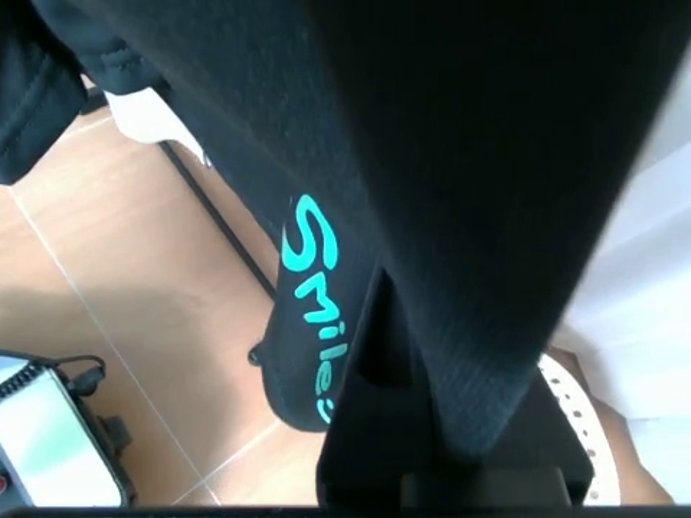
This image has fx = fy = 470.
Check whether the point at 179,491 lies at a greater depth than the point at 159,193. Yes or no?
No.
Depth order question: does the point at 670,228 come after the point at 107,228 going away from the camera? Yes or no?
No.
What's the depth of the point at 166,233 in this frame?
1.080 m.
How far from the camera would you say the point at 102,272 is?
1.035 m.
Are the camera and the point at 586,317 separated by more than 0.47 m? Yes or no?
Yes.
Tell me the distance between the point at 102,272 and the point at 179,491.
0.475 m.
